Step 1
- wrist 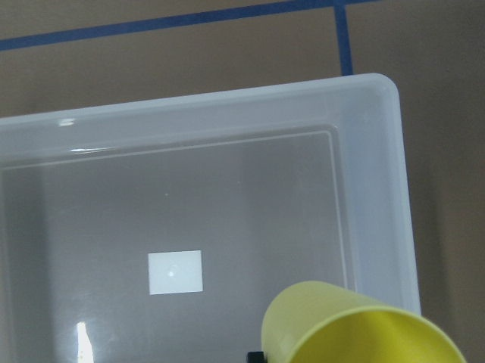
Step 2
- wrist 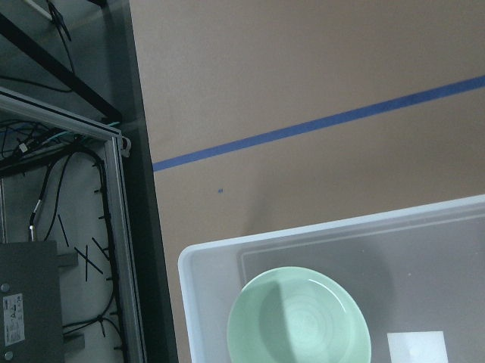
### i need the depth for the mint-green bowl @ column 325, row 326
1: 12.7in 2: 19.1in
1

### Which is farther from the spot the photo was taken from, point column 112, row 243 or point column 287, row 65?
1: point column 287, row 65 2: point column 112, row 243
2

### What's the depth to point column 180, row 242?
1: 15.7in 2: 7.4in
1

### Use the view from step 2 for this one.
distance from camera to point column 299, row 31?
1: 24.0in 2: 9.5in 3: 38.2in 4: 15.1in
4

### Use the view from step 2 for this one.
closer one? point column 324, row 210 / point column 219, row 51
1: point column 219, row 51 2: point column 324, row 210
2

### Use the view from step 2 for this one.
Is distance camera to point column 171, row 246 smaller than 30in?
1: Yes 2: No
1

